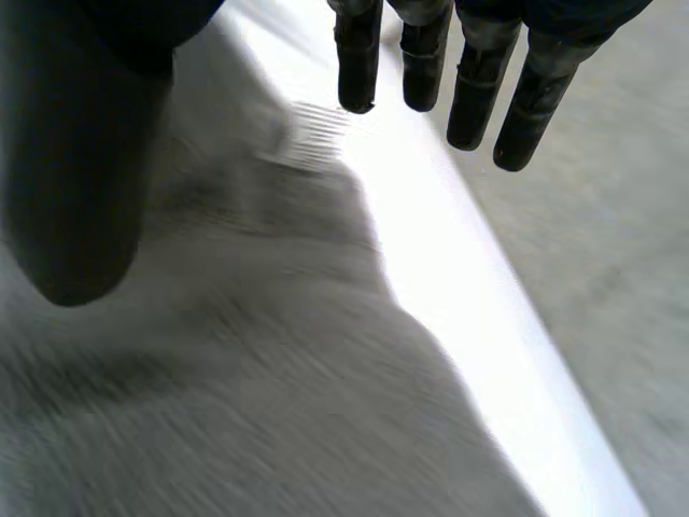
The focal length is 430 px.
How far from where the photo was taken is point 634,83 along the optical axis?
57.1 centimetres

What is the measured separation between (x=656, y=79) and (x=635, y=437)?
18.30 inches

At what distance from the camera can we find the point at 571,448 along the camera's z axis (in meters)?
0.455

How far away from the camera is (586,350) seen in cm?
56.8

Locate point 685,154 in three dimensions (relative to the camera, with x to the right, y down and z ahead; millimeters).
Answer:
(432, -126, 527)

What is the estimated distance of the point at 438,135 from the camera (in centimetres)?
74.0

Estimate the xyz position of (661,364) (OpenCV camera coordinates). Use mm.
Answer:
(395, 135, 517)

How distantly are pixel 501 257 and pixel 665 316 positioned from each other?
0.210 m

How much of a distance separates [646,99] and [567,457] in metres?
0.467

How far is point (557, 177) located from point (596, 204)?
6.8 cm

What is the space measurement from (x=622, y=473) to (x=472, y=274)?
12.69 inches

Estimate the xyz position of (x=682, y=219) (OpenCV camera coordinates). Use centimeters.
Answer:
(42.4, -4.4, 52.1)

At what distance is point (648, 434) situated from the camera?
517 mm

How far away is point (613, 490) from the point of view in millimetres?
478

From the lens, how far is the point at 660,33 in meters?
0.559

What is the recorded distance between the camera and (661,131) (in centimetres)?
54.5

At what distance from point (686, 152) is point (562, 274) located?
20.9 centimetres

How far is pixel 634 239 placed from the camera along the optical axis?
549mm
